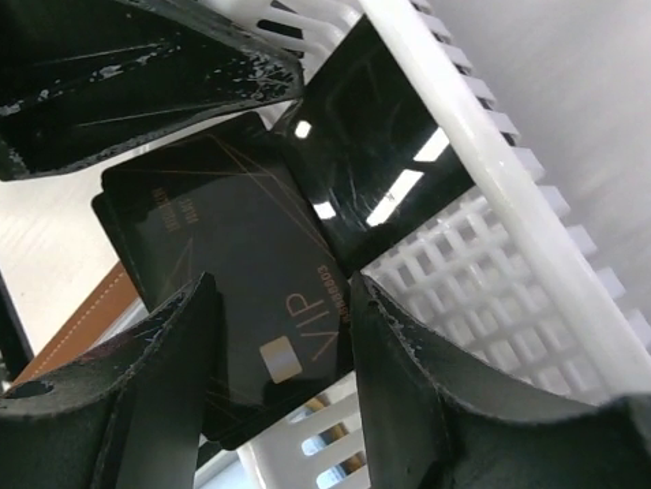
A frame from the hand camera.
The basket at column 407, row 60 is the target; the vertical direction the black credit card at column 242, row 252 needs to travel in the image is up.
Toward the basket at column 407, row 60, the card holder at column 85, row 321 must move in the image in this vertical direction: up.
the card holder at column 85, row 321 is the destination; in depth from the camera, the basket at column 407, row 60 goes farther
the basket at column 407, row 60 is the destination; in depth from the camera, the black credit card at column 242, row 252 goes closer
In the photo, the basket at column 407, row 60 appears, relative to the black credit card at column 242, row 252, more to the right.
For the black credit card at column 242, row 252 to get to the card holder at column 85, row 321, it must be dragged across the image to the left.
